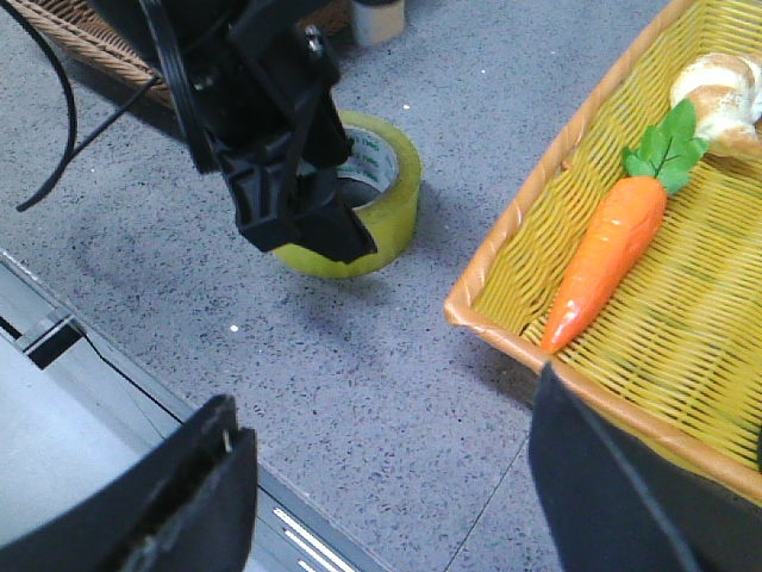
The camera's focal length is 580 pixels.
If a rail moved the gripper sideways until it reached the toy carrot, would it carry the gripper left or right in the camera image?
Answer:
right
Rotate the picture so its left edge becomes the top. Is the tape now above or below the toy carrot?
Answer:
above
Suppose the image is mirrored across its vertical midline. Is the yellow basket near (668,364) then left or right of centre?
Answer:
left
If the image were cropped to keep only x < width / 2, would the part of the yellow basket near (668,364) be cut out?
Answer:
yes
